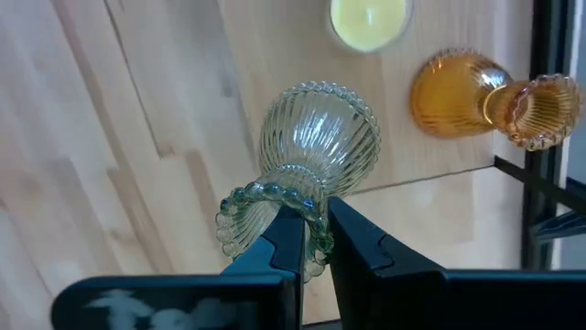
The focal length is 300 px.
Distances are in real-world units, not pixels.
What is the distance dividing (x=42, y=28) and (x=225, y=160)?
7.63 inches

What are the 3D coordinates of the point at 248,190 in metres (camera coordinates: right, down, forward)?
(-0.013, 0.009, 0.092)

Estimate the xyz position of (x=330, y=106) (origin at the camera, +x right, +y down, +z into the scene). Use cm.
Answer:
(2.0, -2.8, 15.1)

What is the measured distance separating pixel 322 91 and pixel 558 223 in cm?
30.2

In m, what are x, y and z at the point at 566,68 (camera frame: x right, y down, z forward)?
(0.238, -0.081, 0.255)

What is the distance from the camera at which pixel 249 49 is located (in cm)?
22.1

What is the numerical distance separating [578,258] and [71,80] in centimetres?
56.3

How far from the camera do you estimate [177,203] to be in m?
0.31

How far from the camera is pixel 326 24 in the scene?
0.22 metres

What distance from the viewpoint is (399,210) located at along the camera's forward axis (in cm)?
31.3

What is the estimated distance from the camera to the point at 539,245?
0.31 meters

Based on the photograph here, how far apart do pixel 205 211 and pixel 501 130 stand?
10.38 inches

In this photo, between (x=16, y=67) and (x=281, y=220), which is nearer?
(x=281, y=220)

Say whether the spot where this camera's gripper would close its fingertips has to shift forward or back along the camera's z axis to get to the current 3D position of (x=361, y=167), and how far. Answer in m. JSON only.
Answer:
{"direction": "forward", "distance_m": 0.037}

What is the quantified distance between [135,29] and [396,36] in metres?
0.22

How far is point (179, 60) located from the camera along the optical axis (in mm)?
266

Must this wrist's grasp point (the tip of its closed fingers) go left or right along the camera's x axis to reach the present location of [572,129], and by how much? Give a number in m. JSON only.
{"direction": "right", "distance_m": 0.133}

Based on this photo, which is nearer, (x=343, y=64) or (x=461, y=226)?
(x=343, y=64)

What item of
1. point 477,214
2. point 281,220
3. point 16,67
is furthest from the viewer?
point 477,214

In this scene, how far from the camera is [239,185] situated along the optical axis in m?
0.30

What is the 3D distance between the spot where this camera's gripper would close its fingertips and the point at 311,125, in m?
0.05

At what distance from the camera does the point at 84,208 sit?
1.017 ft

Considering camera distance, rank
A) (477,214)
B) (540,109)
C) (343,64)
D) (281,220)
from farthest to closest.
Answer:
(477,214) → (343,64) → (540,109) → (281,220)

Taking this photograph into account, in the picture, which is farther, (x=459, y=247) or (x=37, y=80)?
(x=459, y=247)

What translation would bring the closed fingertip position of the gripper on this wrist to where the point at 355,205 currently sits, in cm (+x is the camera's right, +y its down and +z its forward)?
(5.6, 2.7, 20.1)

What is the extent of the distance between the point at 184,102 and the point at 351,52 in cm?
15.7

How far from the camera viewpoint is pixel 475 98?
19.1 cm
